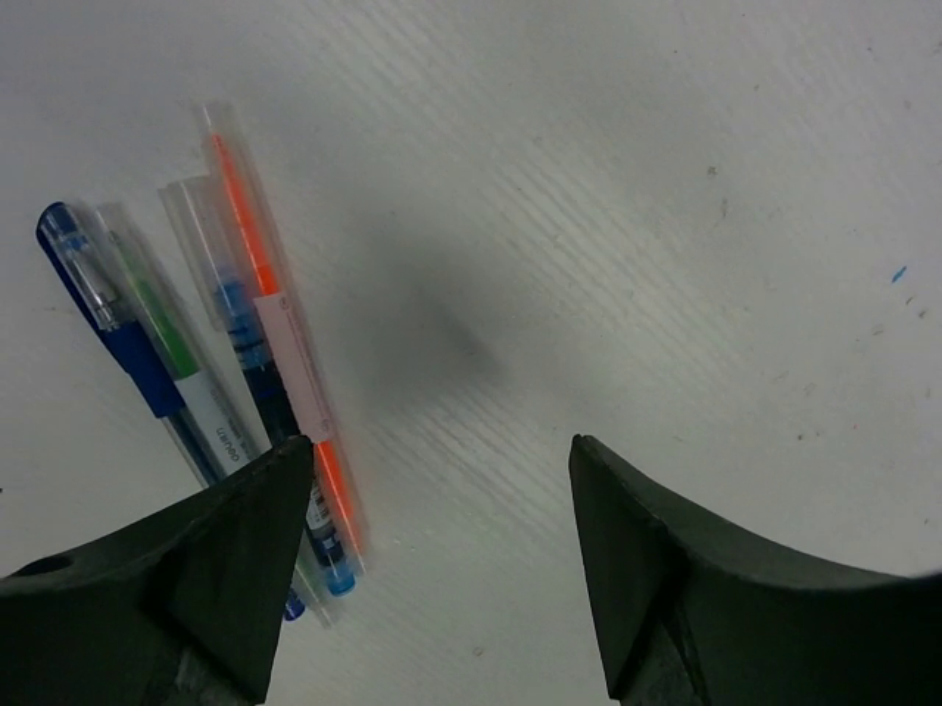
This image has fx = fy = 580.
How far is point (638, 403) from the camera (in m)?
0.196
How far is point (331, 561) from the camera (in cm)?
19.4
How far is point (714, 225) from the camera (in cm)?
18.1
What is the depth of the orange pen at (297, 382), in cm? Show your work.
Actual size: about 14.7 cm
Opposite edges: (214, 103), (349, 556)
Apparent size = sqrt((349 - 214)^2 + (556 - 103)^2) = 473 px
Distance = focal length * actual size / apparent size = 580 * 14.7 / 473 = 18.0 cm
